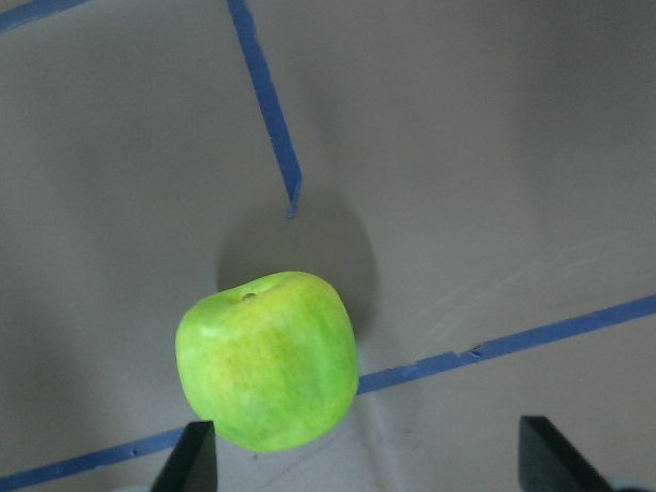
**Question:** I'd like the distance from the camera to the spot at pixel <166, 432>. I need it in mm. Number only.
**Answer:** 284

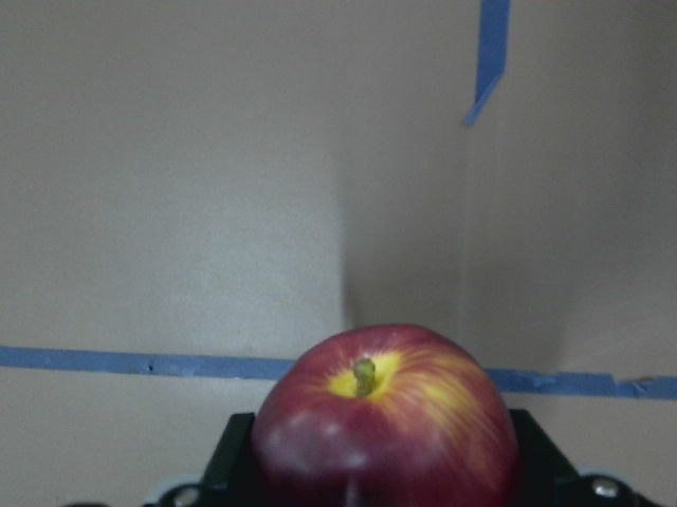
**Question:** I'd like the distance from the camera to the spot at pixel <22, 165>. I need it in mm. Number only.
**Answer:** 203

